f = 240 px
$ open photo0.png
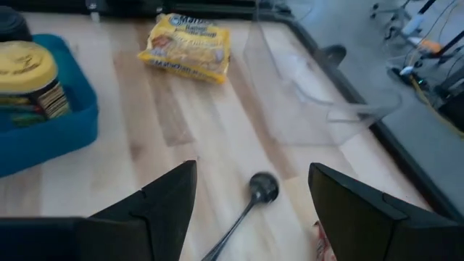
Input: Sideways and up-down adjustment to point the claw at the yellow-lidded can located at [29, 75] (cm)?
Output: left: 16.8; up: 3.3
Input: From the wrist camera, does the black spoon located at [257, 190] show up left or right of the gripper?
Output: right
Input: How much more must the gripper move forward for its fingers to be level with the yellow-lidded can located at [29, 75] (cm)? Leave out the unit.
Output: 8.8
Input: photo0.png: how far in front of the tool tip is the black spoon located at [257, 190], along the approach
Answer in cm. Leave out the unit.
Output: 14.8
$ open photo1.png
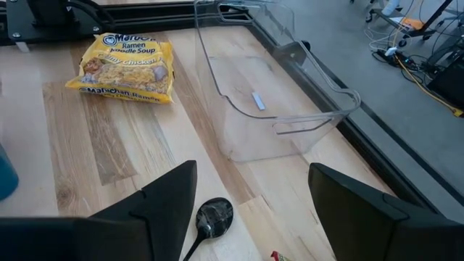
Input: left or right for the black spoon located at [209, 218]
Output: left
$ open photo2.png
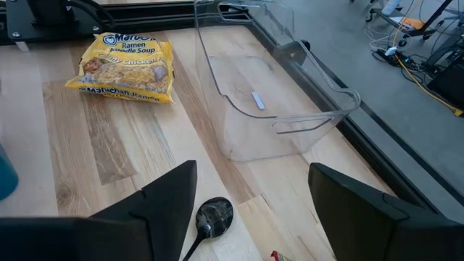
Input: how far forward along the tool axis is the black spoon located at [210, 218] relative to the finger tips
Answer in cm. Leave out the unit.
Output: 11.3
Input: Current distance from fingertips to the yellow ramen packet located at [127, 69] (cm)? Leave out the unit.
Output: 28.7
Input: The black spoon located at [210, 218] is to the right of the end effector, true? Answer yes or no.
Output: no
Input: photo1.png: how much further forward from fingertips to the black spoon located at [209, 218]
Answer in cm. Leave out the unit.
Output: 11.3
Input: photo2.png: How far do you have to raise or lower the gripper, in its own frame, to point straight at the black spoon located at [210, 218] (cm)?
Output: down: 12.5
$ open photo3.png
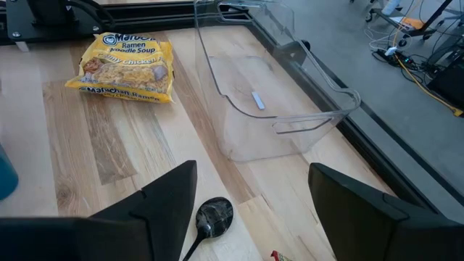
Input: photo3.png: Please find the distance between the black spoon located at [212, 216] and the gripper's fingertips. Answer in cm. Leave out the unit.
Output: 17.3
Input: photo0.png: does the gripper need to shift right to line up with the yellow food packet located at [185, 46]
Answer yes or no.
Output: no
